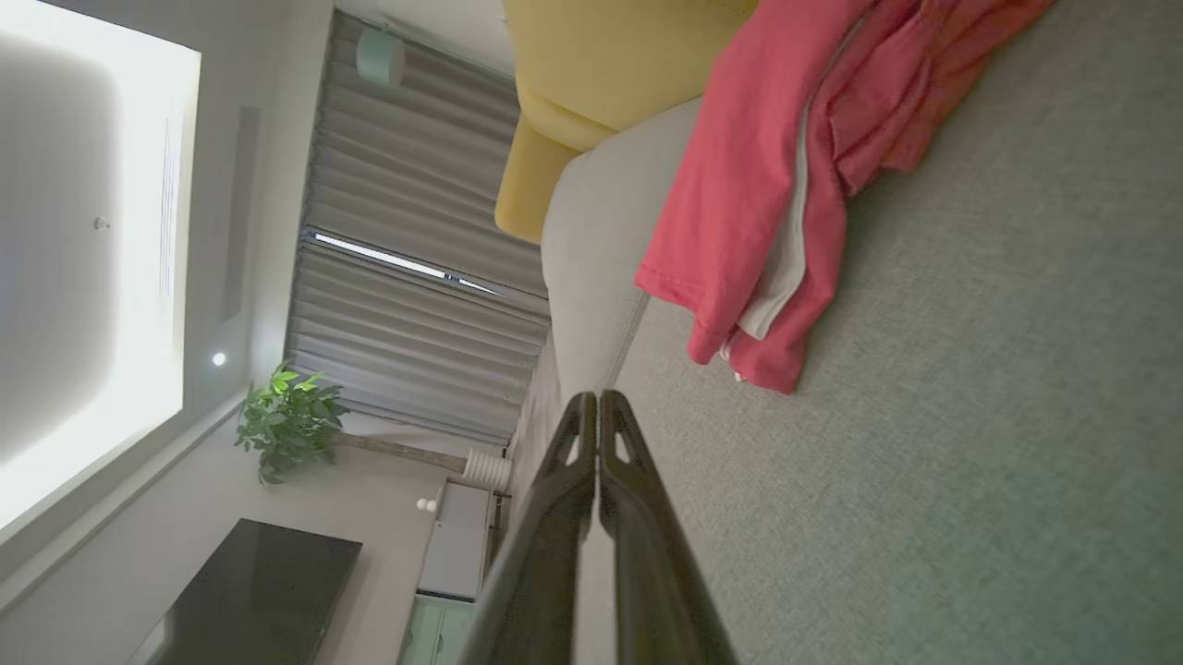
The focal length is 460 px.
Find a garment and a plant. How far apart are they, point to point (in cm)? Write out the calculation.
Garment: at (844, 75), depth ≈ 15.1 cm
Plant: at (289, 423), depth ≈ 306.9 cm
Offset in the image plane ≈ 220.0 cm
Depth offset = 306.9 - 15.1 = 291.8 cm
Straight-line distance = √(offset in the image plane² + depth offset²) = √(220.0² + 291.8²) = 365.4 cm
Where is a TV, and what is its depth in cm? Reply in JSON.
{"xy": [248, 615], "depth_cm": 217.2}
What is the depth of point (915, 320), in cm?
15.1
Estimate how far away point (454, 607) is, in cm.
232.9
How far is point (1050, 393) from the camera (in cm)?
11.2
